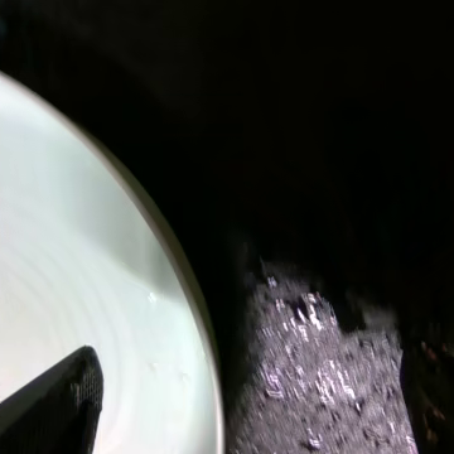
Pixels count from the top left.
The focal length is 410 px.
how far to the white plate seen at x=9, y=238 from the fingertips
91 mm
